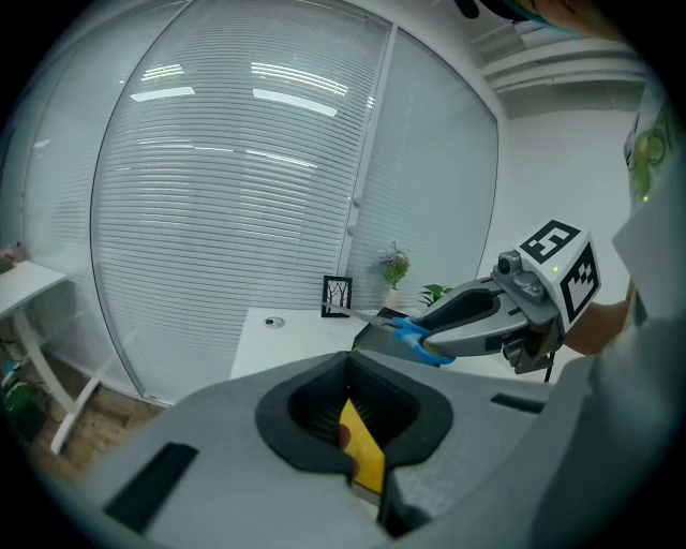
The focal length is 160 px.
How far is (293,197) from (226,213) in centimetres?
23.1

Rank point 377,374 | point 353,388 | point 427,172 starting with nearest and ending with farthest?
point 377,374, point 353,388, point 427,172

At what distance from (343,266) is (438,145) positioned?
32.23 inches

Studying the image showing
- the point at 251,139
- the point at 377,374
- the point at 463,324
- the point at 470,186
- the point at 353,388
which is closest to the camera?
the point at 377,374

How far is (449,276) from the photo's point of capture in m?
0.92

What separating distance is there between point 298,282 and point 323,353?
289mm

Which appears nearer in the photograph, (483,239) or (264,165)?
(264,165)

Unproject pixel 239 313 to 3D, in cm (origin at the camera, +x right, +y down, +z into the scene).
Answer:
(-40.0, 15.2, 54.5)

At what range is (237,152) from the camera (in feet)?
1.31

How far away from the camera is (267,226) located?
0.51 meters

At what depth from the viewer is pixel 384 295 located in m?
0.77

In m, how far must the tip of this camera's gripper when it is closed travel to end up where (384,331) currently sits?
0.39

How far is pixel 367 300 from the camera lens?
743 mm

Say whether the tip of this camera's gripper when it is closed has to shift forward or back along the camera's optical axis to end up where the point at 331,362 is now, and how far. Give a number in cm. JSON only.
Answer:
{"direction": "back", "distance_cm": 2.1}

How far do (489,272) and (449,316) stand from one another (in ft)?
4.05

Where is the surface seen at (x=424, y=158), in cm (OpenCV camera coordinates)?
(39.2, -56.4, 64.2)

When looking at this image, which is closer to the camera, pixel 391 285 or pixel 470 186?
pixel 391 285

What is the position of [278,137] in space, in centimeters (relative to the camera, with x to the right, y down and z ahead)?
(-22.5, -46.3, 43.1)

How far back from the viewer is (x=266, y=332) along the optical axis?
428 millimetres

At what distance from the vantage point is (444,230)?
800mm

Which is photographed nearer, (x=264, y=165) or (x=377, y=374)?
(x=377, y=374)

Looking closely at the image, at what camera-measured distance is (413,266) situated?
2.585 ft

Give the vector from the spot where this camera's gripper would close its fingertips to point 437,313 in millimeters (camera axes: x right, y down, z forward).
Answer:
(100, -7, 59)

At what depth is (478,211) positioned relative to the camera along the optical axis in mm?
877

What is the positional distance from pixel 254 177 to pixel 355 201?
36.1 cm

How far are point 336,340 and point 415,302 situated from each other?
1.920 ft

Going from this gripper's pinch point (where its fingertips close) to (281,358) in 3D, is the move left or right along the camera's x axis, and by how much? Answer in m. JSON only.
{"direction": "left", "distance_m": 0.161}
